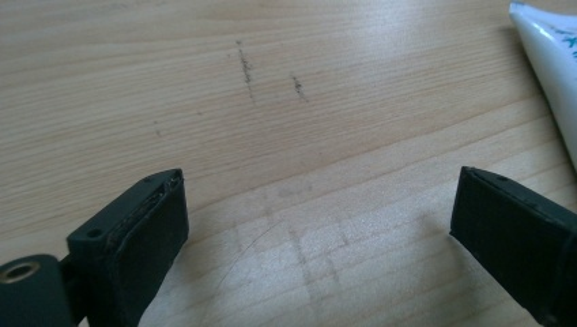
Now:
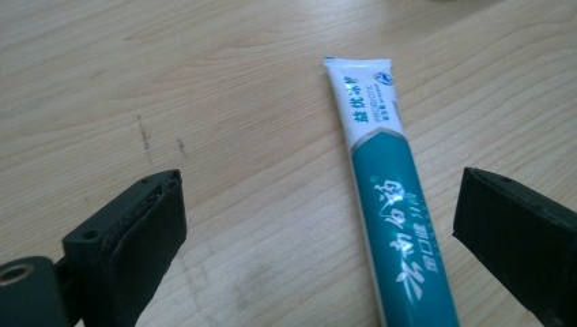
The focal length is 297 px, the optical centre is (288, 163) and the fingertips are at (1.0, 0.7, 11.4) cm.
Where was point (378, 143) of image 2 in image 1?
out of view
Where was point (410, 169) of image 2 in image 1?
out of view
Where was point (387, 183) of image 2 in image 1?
out of view
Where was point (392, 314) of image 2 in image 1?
out of view
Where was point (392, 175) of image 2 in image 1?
out of view
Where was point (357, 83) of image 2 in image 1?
[573, 35]
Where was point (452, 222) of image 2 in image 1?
out of view
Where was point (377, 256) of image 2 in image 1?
out of view
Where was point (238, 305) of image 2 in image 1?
out of view
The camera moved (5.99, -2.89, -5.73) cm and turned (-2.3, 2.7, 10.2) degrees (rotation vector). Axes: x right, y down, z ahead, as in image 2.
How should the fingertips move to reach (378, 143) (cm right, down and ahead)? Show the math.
In image 1: out of view, so can't triangulate
Estimated depth ≈ 15.8 cm
Right of the camera = (x − centre x) × depth ÷ focal length = (378 − 288) × 15.8 ÷ 297 = 4.8 cm
Down from the camera = (y − centre y) × depth ÷ focal length = (143 − 163) × 15.8 ÷ 297 = -1.1 cm
From the fingertips = (right, down, depth) − fingertips = (4.8, -1.1, 15.8) − (1.0, 0.7, 11.4) = (3.8, -1.8, 4.4) cm
Between the fingers? no
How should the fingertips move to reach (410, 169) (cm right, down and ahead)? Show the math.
In image 1: out of view, so can't triangulate
Estimated depth ≈ 15.0 cm
Right of the camera = (x − centre x) × depth ÷ focal length = (410 − 288) × 15.0 ÷ 297 = 6.2 cm
Down from the camera = (y − centre y) × depth ÷ focal length = (169 − 163) × 15.0 ÷ 297 = 0.3 cm
From the fingertips = (right, down, depth) − fingertips = (6.2, 0.3, 15.0) − (1.0, 0.7, 11.4) = (5.2, -0.4, 3.6) cm
Between the fingers? no
